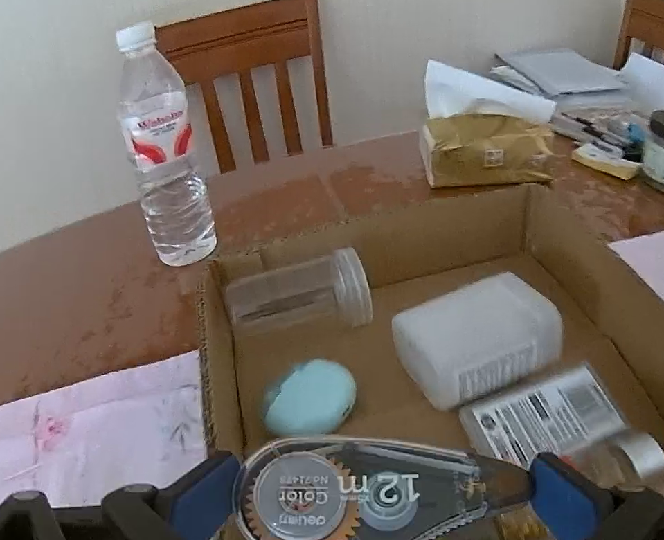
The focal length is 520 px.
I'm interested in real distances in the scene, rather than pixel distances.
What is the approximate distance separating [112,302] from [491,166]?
0.390 m

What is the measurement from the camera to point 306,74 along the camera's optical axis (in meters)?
1.154

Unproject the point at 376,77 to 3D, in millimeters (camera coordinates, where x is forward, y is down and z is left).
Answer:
(1252, -492, -103)

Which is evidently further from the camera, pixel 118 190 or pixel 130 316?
pixel 118 190

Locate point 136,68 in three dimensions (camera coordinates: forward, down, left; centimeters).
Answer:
(37.7, -16.6, 16.1)

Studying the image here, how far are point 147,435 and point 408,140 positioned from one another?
46.0 cm

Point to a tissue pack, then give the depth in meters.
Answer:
[485,151], 0.491 meters

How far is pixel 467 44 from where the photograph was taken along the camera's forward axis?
1254 millimetres

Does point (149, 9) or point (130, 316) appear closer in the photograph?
point (130, 316)

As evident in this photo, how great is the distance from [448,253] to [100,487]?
296 mm

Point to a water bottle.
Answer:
(163, 148)

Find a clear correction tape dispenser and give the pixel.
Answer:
(363, 498)

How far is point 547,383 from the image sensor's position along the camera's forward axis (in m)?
0.271

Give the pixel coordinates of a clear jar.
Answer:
(298,294)

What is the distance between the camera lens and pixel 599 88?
1.043 m

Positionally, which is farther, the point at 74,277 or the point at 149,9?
the point at 149,9

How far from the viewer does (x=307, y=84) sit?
1167 millimetres

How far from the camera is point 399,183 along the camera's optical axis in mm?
540

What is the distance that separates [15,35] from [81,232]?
75.7cm

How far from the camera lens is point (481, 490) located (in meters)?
0.124

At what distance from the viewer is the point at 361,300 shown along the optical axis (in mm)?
327

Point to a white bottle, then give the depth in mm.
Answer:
(476, 331), 275 mm

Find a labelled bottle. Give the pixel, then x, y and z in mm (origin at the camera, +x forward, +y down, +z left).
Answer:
[551, 416], at (255, 78, -119)
